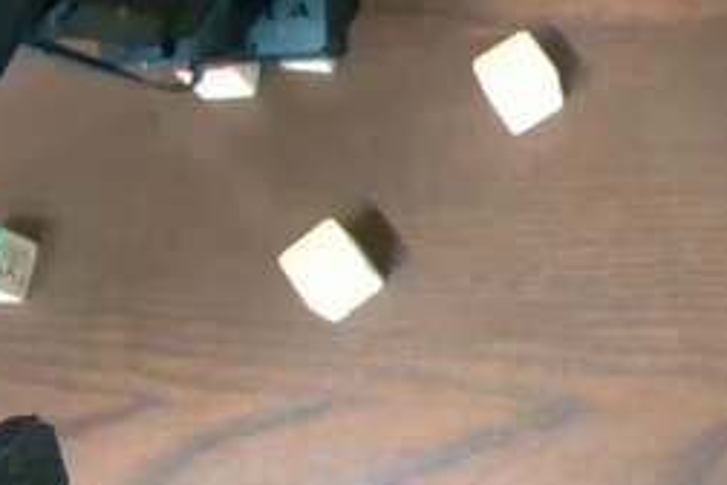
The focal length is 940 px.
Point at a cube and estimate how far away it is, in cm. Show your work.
Position in the image: (333, 275)
Opposite edges: (303, 236), (356, 305)
Apparent size = √((356 - 303)² + (305 - 236)²) = 87 px
Real size ≈ 3.9 cm
Depth = focal length × real size / apparent size = 940 × 3.9 / 87 = 42.1 cm
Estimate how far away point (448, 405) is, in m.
0.407
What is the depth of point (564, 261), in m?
0.422
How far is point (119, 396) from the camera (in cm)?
43.3
